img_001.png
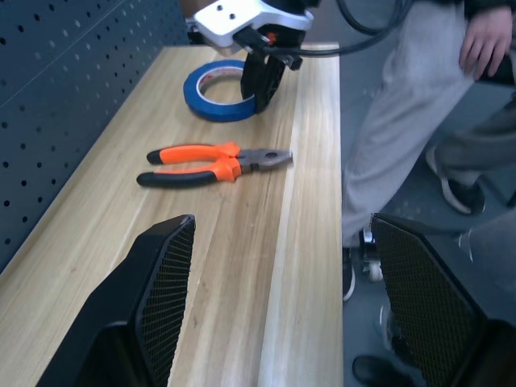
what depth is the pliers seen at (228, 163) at Approx. 12.2 inches
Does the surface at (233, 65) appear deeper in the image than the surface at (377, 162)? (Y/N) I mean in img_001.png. N
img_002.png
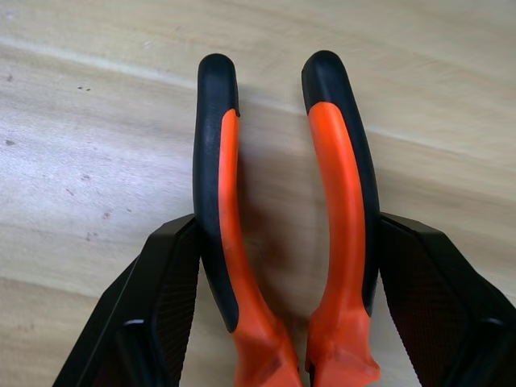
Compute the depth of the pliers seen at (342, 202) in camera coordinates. Approx. 3.5 inches
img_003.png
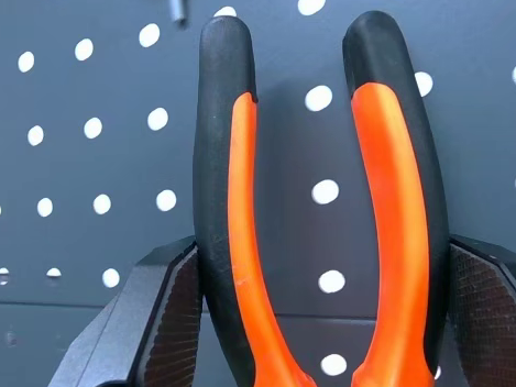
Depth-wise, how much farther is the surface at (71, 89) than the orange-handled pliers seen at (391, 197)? Approx. 2.4 inches
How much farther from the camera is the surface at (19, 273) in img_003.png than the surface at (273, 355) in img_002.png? 2.9 inches
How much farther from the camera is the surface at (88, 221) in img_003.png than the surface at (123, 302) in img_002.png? 3.4 inches
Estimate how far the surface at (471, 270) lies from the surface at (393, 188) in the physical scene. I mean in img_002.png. Approx. 2.5 inches
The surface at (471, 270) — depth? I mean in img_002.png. Approx. 2.6 inches
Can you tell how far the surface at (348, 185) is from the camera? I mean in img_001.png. Approx. 35.0 inches
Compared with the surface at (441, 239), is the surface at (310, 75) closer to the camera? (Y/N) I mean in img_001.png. N
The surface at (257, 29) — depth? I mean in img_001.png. Approx. 11.2 inches
